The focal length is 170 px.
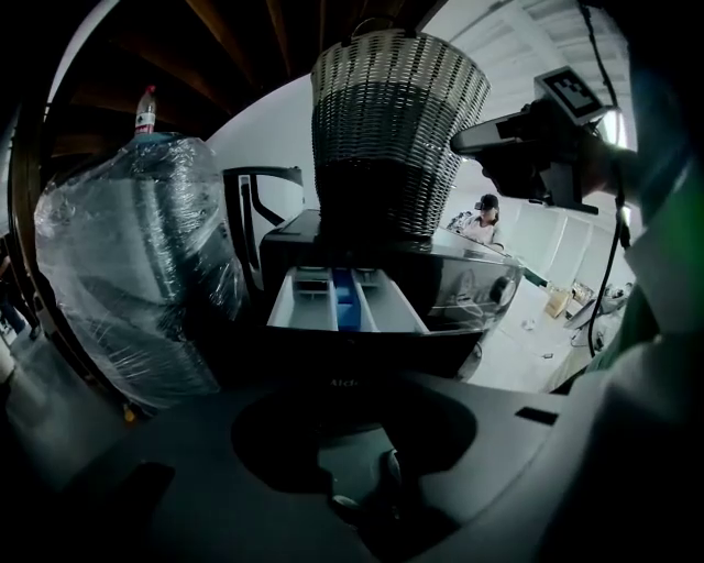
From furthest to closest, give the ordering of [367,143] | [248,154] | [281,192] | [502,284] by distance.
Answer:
[248,154] → [281,192] → [502,284] → [367,143]

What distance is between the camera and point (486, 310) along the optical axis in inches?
12.34

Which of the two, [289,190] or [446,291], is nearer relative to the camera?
[446,291]

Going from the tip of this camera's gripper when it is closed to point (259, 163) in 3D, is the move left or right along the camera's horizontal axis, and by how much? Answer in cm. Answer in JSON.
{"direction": "left", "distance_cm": 79.0}

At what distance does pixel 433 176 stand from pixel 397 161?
86mm

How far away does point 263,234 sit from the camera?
3.249ft

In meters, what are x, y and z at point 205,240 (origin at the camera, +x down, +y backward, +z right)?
(-0.125, -0.397, -0.434)

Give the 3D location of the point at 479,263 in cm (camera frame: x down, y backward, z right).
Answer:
(-3.4, -26.2, 23.8)

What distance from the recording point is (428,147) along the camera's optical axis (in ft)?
0.81

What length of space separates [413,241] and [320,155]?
27.6 centimetres

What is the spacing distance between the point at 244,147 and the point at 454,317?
1.82 m

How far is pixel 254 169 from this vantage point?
0.80 m

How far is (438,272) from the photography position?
258 mm

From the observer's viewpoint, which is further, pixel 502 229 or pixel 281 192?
pixel 502 229

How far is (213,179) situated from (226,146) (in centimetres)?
121.4

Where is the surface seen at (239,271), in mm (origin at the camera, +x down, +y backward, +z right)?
(-50, -692, -518)

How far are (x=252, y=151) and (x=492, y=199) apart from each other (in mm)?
2148

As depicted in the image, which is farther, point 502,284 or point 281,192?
point 281,192

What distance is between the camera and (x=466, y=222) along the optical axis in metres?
1.44

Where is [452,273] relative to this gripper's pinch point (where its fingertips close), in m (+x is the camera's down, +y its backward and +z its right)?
(-0.068, -0.152, 0.170)

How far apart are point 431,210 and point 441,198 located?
48mm

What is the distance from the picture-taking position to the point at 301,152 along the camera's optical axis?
115.8 cm

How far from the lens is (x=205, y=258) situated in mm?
405

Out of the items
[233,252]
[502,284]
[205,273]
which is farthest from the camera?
[233,252]

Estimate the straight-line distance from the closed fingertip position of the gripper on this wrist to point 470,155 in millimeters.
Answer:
253

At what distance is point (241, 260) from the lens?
100.6 centimetres
